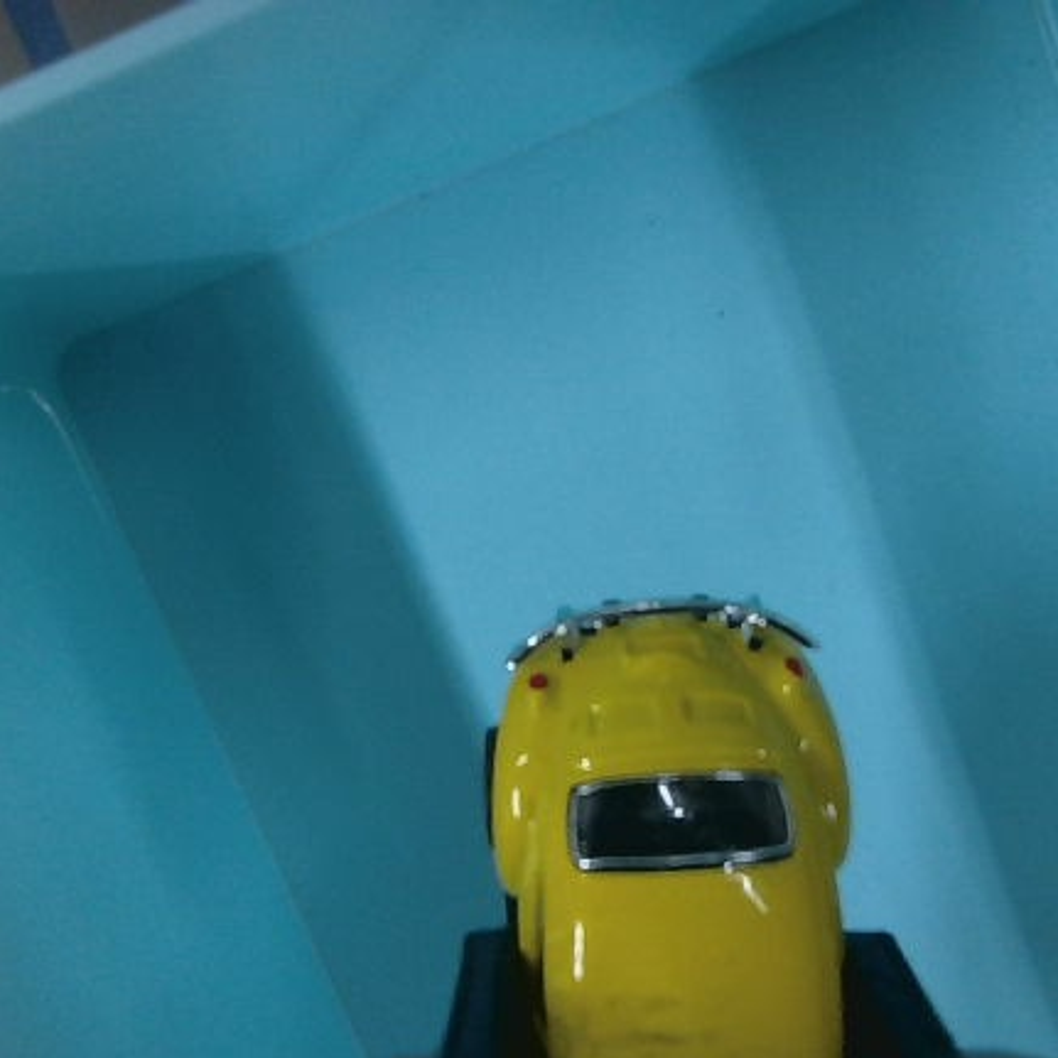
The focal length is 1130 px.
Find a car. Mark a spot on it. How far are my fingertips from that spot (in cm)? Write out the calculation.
Where the fingertips would meet: at (678, 1008), depth: about 16.0 cm
Car: at (666, 774), depth: about 13.4 cm
Forward = object depth - fingertip depth = 13.4 - 16.0 = -2.6 cm
Right of the fingertips: about -0.3 cm
Down from the fingertips: about -3.7 cm
Distance = sqrt(forward^2 + right^2 + down^2) = sqrt((-2.6)^2 + (-0.3)^2 + (-3.7)^2) = 4.5 cm
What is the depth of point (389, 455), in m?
0.248
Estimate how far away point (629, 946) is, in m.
0.129
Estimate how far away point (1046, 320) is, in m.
0.237
